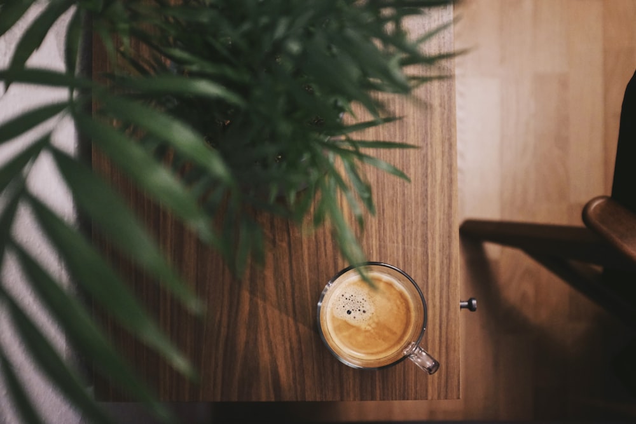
Input: Measure the width of the glass mug rim from the image.
Options: 8.3 centimetres | 16.3 centimetres
Output: 8.3 centimetres
Input: How much is the width of the clear glass mug?
Options: 15.2 centimetres | 4.5 centimetres | 8.3 centimetres
Output: 8.3 centimetres
Input: Estimate how far from the lens the clear glass mug is.
Options: 23.9 centimetres | 46.0 centimetres
Output: 46.0 centimetres
Input: How far does the camera sit from the glass mug rim?
Options: 21.1 centimetres | 30.8 centimetres | 45.0 centimetres | 14.5 centimetres
Output: 45.0 centimetres
